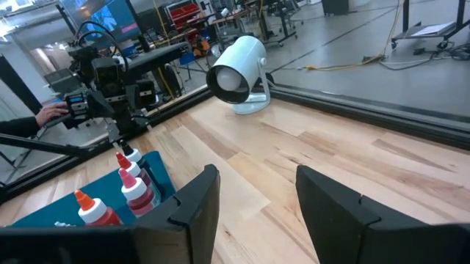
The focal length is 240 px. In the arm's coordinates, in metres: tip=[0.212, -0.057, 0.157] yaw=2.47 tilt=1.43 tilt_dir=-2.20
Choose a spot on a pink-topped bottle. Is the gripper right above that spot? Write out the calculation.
Pink-topped bottle: at (142, 202)
Where the gripper would land: below the image
Gap right in the image: about -0.163 m
Gap up in the image: about 0.130 m
Image right, in the arm's axes = (cos(yaw), sin(yaw)) = (cos(2.47), sin(2.47)) = (-0.783, 0.622)
Image up, in the arm's axes = (-sin(yaw), cos(yaw)) = (-0.622, -0.783)
Move = gap right * image right + gap up * image up = -0.163 * (-0.783, 0.622) + 0.130 * (-0.622, -0.783) = (0.047, -0.203) m
New position = tip + move = (0.212, -0.057) + (0.047, -0.203) = (0.259, -0.260) m
Length of the move = sqrt(0.047^2 + (-0.203)^2) = 0.208 m
Lined up (within 0.02 m)? 0.208 >= 0.02, so no
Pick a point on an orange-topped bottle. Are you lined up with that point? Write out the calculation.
Orange-topped bottle: at (97, 215)
Where the gripper would land: below the image
Gap right in the image: about -0.206 m
Gap up in the image: about 0.107 m
Image right, in the arm's axes = (cos(yaw), sin(yaw)) = (cos(2.47), sin(2.47)) = (-0.783, 0.622)
Image up, in the arm's axes = (-sin(yaw), cos(yaw)) = (-0.622, -0.783)
Move = gap right * image right + gap up * image up = -0.206 * (-0.783, 0.622) + 0.107 * (-0.622, -0.783) = (0.095, -0.212) m
New position = tip + move = (0.212, -0.057) + (0.095, -0.212) = (0.307, -0.269) m
Length of the move = sqrt(0.095^2 + (-0.212)^2) = 0.232 m
Lined up (within 0.02 m)? 0.232 >= 0.02, so no
